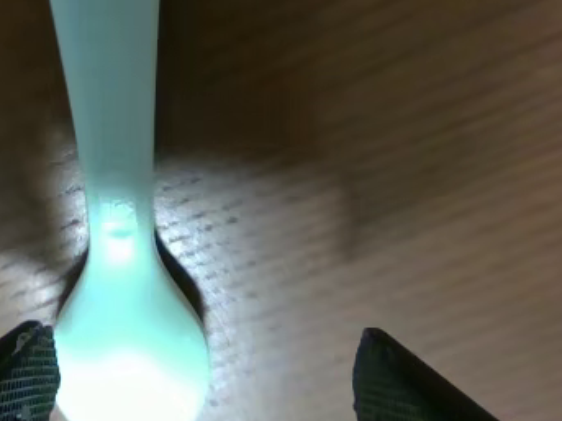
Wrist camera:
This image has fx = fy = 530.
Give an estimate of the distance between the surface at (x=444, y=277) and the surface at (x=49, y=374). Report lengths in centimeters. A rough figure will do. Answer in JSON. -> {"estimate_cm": 9}
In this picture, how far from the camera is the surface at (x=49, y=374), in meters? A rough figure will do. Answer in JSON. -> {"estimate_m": 0.09}
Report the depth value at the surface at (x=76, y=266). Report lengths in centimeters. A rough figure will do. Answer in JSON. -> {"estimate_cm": 11}
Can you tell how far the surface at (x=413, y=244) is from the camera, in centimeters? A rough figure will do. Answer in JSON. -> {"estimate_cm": 12}
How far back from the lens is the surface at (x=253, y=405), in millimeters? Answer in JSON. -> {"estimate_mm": 134}
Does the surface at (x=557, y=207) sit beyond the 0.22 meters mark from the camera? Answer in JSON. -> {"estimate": false}
